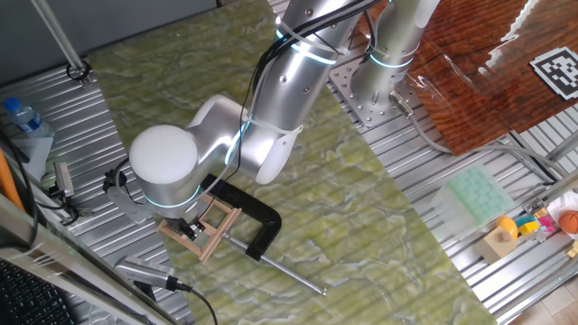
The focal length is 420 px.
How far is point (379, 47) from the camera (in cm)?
104.9
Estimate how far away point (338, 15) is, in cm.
56.4
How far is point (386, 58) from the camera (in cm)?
106.1
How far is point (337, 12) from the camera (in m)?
0.561
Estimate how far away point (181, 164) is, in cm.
58.1
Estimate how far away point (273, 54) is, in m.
0.611
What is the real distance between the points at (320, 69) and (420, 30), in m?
0.495
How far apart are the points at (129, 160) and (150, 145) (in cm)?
3.5
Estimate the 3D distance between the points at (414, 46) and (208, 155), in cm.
65.3
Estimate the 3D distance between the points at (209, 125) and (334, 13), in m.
0.251
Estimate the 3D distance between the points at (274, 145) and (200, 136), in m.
0.115
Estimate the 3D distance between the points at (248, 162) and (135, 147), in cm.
17.6
